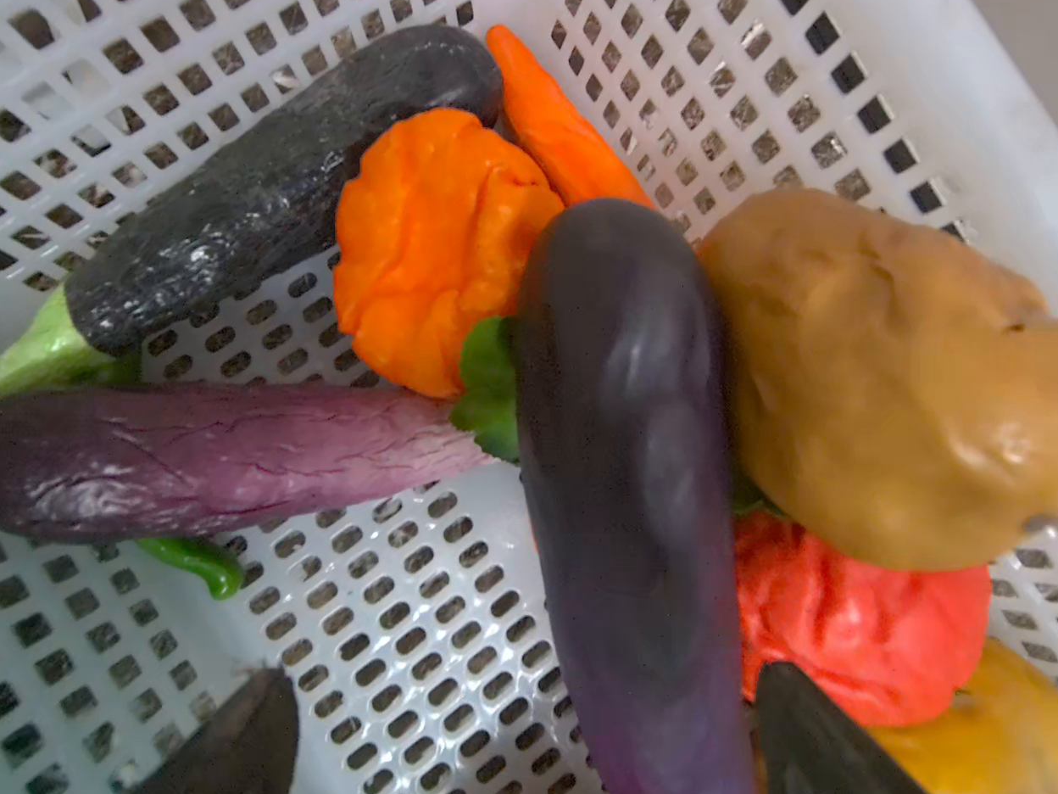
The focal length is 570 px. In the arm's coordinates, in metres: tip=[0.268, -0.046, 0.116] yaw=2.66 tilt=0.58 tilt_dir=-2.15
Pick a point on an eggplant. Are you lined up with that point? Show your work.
Eggplant: at (615, 338)
Spot straight below the gripper: (504, 563)
Offset right in the picture ≈ 0.018 m
Offset up in the picture ≈ 0.057 m
Picture right, in the arm's axes = (cos(yaw), sin(yaw)) = (cos(2.66), sin(2.66)) = (-0.886, 0.463)
Picture up, in the arm's axes = (-sin(yaw), cos(yaw)) = (-0.463, -0.886)
Move = offset right × picture right + offset up × picture up = 0.018 × (-0.886, 0.463) + 0.057 × (-0.463, -0.886) = (-0.042, -0.042) m
New position = tip + move = (0.268, -0.046) + (-0.042, -0.042) = (0.226, -0.088) m
Distance to move = √((-0.042)² + (-0.042)²) = 0.059 m
Lined up (within 0.02 m)? 0.059 ≥ 0.02, so no
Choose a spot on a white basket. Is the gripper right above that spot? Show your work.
White basket: at (745, 9)
Spot straight below the gripper: (504, 563)
Offset right in the picture ≈ 0.057 m
Offset up in the picture ≈ 0.138 m
Picture right, in the arm's axes = (cos(yaw), sin(yaw)) = (cos(2.66), sin(2.66)) = (-0.886, 0.463)
Picture up, in the arm's axes = (-sin(yaw), cos(yaw)) = (-0.463, -0.886)
Move = offset right × picture right + offset up × picture up = 0.057 × (-0.886, 0.463) + 0.138 × (-0.463, -0.886) = (-0.114, -0.096) m
New position = tip + move = (0.268, -0.046) + (-0.114, -0.096) = (0.154, -0.142) m
Distance to move = √((-0.114)² + (-0.096)²) = 0.149 m
Lined up (within 0.02 m)? 0.149 ≥ 0.02, so no
